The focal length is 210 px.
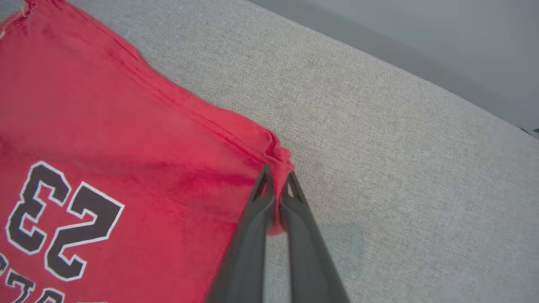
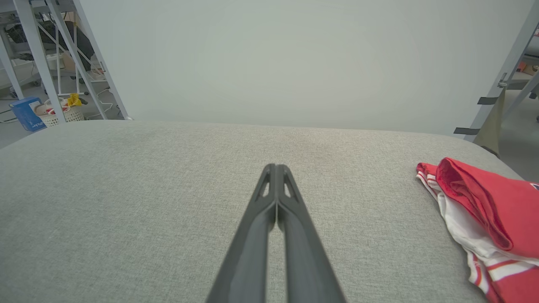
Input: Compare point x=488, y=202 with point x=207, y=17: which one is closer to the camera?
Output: Point x=488, y=202.
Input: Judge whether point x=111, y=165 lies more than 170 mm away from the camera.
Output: Yes.
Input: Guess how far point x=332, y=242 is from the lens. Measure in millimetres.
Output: 220 mm.
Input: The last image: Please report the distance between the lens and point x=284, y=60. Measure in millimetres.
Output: 582 mm.
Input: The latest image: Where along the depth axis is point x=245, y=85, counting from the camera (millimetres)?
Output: 649 mm.
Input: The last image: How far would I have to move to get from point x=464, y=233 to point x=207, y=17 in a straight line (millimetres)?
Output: 684 mm.
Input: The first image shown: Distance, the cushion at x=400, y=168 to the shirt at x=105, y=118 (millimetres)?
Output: 269 mm.
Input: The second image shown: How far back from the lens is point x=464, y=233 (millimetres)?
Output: 216 mm.
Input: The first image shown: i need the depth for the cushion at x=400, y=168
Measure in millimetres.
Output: 188 mm.
